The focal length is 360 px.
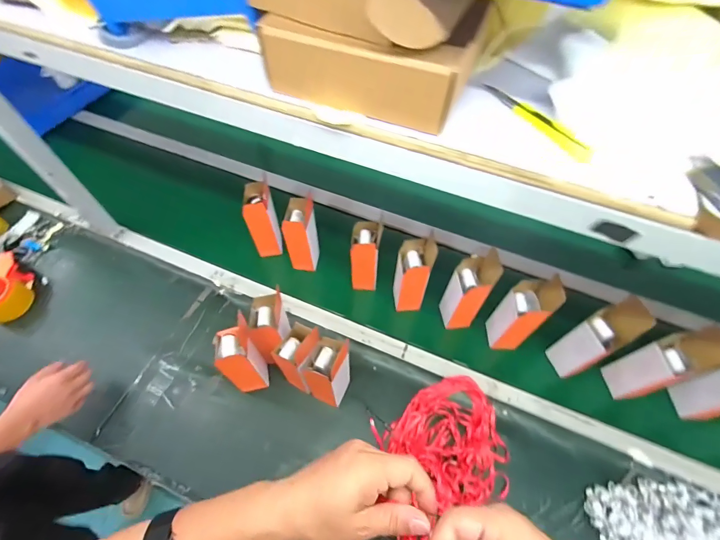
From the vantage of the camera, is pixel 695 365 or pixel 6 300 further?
pixel 6 300

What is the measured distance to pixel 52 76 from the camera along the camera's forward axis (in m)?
1.253

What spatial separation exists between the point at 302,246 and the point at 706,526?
928 millimetres

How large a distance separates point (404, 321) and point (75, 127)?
1.244m

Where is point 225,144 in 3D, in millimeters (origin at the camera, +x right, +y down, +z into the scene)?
(-565, -525, 1524)

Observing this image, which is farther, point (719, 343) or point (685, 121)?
point (719, 343)

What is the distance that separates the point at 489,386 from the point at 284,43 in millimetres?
728

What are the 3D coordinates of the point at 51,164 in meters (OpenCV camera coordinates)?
(-0.692, -0.237, 0.816)

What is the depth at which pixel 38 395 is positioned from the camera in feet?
2.067

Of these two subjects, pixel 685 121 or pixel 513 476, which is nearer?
pixel 685 121

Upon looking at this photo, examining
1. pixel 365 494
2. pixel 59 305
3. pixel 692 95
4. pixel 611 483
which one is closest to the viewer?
pixel 365 494

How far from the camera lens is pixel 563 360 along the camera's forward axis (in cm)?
76.4

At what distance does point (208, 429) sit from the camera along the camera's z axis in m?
0.752

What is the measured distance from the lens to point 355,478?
12.10 inches

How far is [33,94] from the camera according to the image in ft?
3.910

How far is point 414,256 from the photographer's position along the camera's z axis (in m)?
0.755

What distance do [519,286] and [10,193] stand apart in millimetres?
1367

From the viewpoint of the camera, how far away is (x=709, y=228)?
337 millimetres

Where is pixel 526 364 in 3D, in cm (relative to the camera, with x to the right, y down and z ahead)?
(39.9, 22.6, 87.2)

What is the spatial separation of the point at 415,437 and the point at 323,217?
2.003 feet

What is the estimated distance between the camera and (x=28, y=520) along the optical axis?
96.1 cm

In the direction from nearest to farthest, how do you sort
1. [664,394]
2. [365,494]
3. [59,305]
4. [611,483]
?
[365,494]
[611,483]
[664,394]
[59,305]

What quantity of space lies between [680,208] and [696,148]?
0.283 ft
